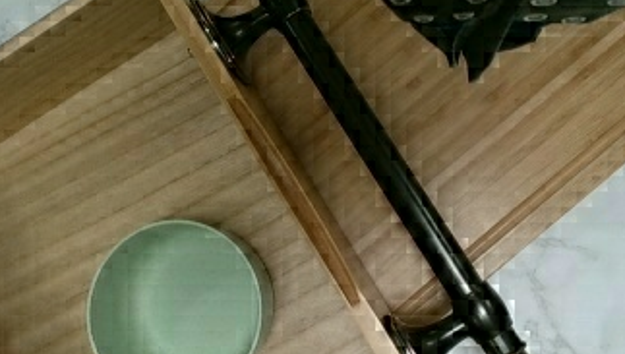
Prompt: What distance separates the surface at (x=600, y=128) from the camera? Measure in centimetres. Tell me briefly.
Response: Looking through the camera, the surface at (x=600, y=128) is about 41.4 cm away.

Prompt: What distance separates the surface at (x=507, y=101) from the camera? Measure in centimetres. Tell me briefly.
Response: Looking through the camera, the surface at (x=507, y=101) is about 42.5 cm away.

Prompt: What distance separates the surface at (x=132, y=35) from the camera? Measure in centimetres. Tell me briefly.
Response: Looking through the camera, the surface at (x=132, y=35) is about 42.6 cm away.

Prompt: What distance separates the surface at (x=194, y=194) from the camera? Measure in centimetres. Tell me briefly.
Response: Looking through the camera, the surface at (x=194, y=194) is about 43.2 cm away.

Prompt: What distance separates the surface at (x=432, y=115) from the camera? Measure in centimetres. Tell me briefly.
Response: Looking through the camera, the surface at (x=432, y=115) is about 43.2 cm away.

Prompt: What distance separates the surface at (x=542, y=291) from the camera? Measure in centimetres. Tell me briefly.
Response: Looking through the camera, the surface at (x=542, y=291) is about 42.2 cm away.

